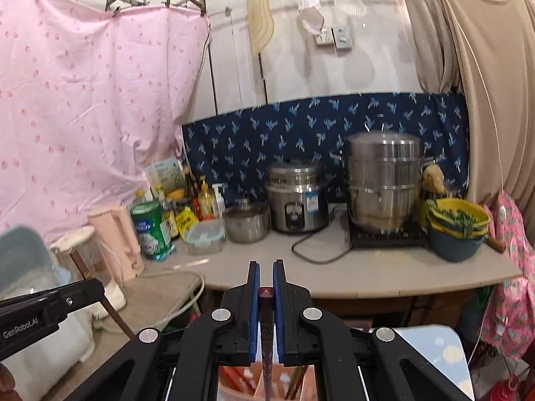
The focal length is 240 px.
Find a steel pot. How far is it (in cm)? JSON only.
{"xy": [247, 222], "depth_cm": 86.2}
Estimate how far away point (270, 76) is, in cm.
105.4
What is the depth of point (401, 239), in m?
0.682
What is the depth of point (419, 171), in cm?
63.1
